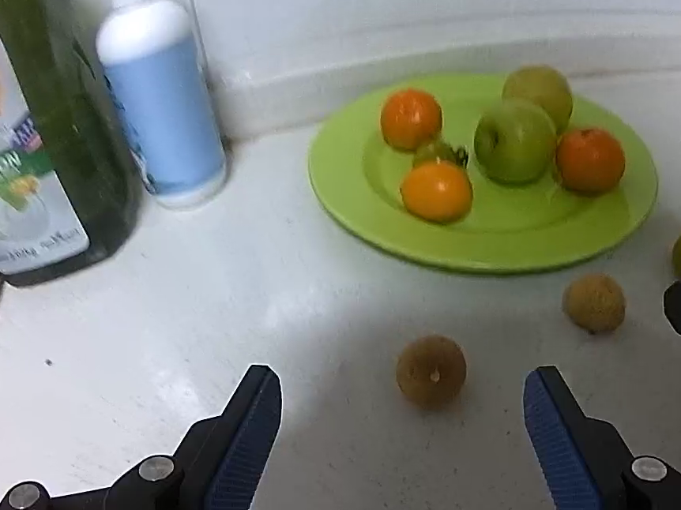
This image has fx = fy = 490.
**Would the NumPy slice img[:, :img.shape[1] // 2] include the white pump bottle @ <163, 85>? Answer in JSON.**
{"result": "yes"}

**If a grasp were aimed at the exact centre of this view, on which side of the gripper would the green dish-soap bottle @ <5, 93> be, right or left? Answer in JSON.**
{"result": "left"}

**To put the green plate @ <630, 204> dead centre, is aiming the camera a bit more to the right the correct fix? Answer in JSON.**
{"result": "yes"}

